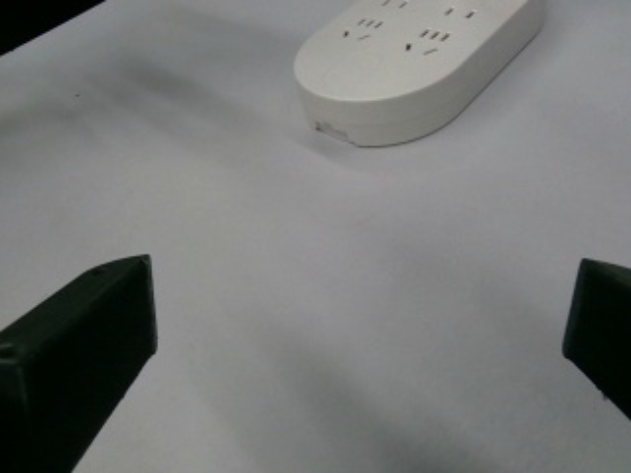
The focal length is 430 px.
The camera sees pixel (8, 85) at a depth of 425 millimeters.
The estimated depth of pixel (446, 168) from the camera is 210 millimeters.
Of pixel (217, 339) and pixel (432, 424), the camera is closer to pixel (432, 424).
